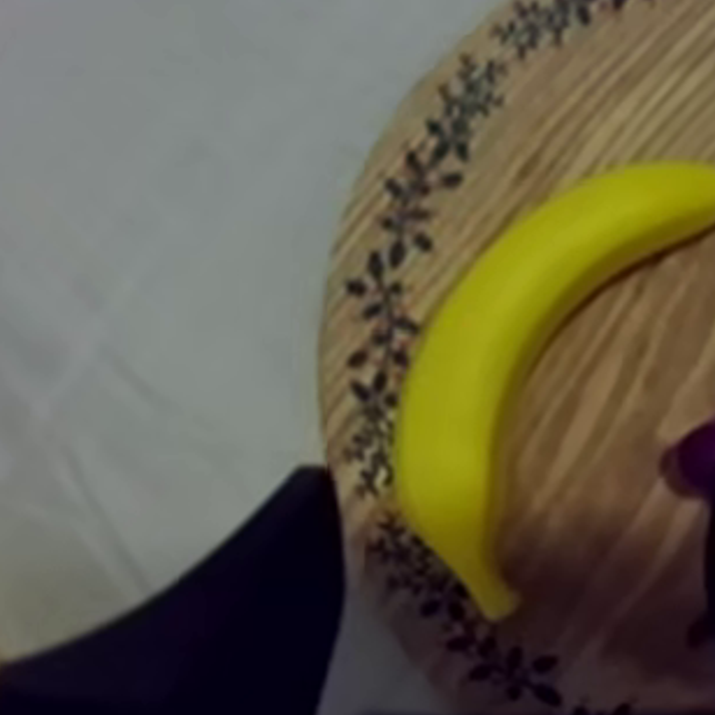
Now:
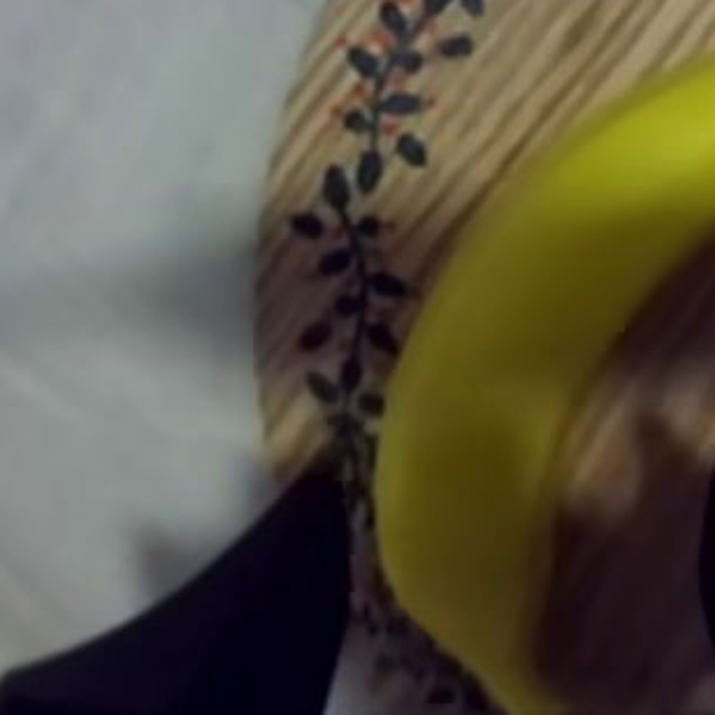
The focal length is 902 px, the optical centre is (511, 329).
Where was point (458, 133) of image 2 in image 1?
[452, 232]
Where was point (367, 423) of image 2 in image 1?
[388, 413]
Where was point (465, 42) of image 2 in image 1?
[457, 177]
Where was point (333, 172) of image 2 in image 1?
[373, 255]
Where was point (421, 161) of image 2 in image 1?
[429, 249]
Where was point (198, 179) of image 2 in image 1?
[283, 267]
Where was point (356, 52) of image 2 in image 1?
[390, 182]
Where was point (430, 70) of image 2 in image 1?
[435, 194]
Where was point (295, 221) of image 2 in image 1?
[349, 285]
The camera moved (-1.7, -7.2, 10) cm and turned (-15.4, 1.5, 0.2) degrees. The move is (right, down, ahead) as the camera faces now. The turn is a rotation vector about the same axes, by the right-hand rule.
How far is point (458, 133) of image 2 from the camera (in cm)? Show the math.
Match in image 1: (452, 232)
Lens distortion: small
With the camera's turn undone = (452, 232) rotated by (15.4, -1.5, -0.2) degrees = (422, -27)
Parallax in y = -27 - 133 = -160 px
Pixels from centre = -27 - 329 = -356 px
Depth = (focal length * move down - pixels from centre * move ahead) / parallax = (902 * (-7.2) - (-356) * 10) / (-160) = (-6494.4 - (-3560)) / (-160) = -2934.4 / (-160) = 18.3 cm
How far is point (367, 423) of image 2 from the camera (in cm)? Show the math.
Match in image 1: (388, 413)
Lens distortion: small
With the camera's turn undone = (388, 413) rotated by (15.4, -1.5, -0.2) degrees = (362, 169)
Parallax in y = 169 - 423 = -254 px
Pixels from centre = 169 - 329 = -160 px
Depth = (focal length * move down - pixels from centre * move ahead) / parallax = (902 * (-7.2) - (-160) * 10) / (-254) = (-6494.4 - (-1600)) / (-254) = -4894.4 / (-254) = 19.3 cm
